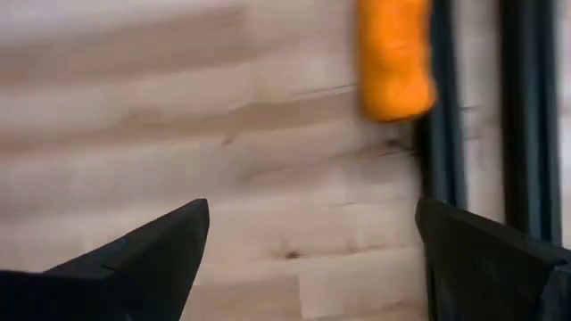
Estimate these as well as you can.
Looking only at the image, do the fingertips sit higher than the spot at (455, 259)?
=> Yes.
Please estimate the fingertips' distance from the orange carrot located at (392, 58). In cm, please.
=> 10.2cm away.
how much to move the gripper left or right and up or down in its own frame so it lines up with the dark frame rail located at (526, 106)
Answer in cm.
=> Shift 13.2cm to the right and 2.6cm up.
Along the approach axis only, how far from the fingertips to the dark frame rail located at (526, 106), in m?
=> Close to 0.080m.
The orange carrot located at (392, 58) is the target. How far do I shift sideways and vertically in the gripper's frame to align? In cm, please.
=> Move the gripper 4.5cm to the right and 5.3cm up.
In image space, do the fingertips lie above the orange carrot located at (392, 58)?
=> No.
